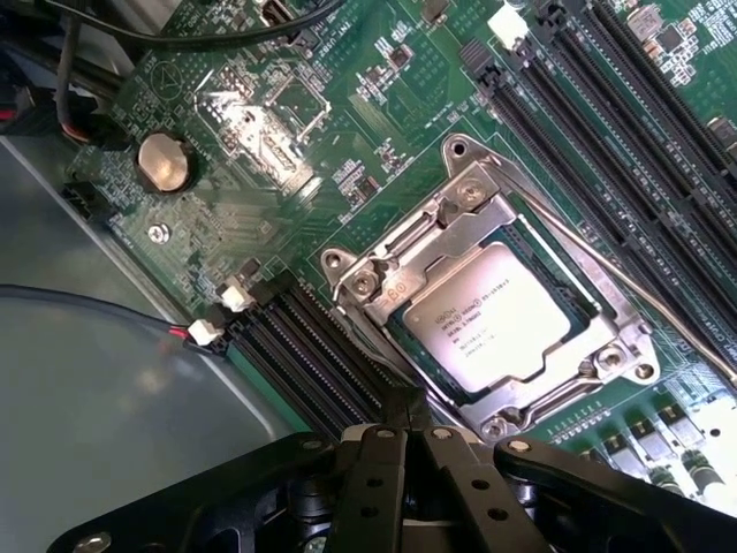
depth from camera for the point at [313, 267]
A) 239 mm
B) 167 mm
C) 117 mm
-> B)
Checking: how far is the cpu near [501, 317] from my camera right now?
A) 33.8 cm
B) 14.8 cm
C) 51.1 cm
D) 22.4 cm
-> B)
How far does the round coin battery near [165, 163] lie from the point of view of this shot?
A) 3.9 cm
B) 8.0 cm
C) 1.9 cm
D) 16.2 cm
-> D)
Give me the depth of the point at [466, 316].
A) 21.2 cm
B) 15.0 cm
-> B)
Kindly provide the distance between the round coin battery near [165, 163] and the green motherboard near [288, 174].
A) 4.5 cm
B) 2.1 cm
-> A)
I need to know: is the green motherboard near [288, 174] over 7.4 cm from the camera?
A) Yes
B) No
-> A)
